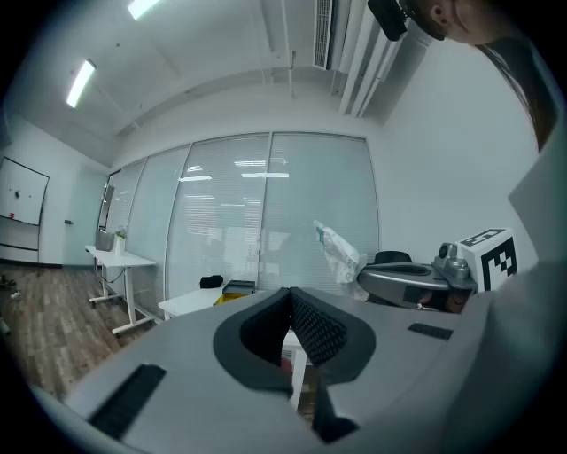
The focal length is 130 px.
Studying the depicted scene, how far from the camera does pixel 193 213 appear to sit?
4.097ft

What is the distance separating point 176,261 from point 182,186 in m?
0.86

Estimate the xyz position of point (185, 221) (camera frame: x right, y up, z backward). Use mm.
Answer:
(-1062, 42, -1241)

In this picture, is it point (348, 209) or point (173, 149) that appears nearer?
point (348, 209)

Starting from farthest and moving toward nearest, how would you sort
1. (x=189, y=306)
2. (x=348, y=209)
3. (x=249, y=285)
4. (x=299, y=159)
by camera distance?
(x=299, y=159) → (x=348, y=209) → (x=249, y=285) → (x=189, y=306)

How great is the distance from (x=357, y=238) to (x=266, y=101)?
6.826 ft

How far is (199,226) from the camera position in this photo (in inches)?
47.89

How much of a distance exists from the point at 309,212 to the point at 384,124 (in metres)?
1.68

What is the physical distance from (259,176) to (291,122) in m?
0.82

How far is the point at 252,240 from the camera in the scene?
1.15 metres

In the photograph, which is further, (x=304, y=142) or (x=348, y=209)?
(x=304, y=142)

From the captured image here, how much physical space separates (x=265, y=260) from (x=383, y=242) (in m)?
1.07

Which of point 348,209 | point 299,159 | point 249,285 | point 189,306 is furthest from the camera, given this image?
point 299,159

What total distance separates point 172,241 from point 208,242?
50.7 centimetres

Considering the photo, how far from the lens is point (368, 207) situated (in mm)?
1133

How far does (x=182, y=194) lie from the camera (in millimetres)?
1305

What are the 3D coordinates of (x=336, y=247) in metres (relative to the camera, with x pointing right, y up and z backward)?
(0.066, -0.029, -0.164)

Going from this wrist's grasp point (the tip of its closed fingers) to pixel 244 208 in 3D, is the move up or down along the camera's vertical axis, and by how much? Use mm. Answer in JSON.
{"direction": "up", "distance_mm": 206}

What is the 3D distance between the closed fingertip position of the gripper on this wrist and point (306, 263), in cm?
102.4

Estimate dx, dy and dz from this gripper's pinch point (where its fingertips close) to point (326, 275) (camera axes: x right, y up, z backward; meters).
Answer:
(0.340, -0.367, -0.943)

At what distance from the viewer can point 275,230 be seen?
115.2 cm

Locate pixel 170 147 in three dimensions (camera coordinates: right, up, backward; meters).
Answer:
(-1.693, 1.151, -1.454)

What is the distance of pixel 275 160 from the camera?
1.28 meters

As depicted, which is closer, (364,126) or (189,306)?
(189,306)

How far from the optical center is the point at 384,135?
49.61 inches

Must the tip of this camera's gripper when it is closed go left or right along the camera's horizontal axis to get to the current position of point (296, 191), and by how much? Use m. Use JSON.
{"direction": "right", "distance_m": 0.097}

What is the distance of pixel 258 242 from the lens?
1.14 m
